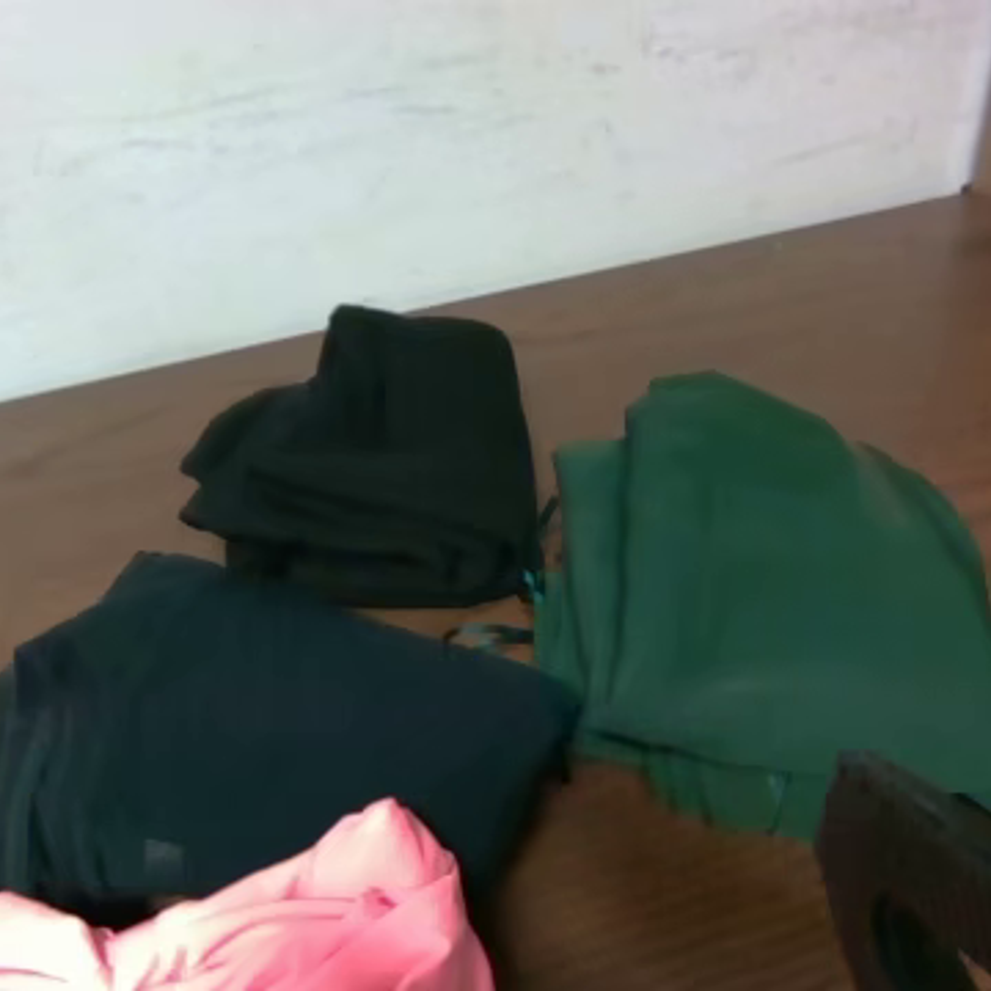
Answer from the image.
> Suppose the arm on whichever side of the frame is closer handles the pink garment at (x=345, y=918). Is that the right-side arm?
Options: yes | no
no
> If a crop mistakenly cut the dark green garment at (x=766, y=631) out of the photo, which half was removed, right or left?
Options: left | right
right
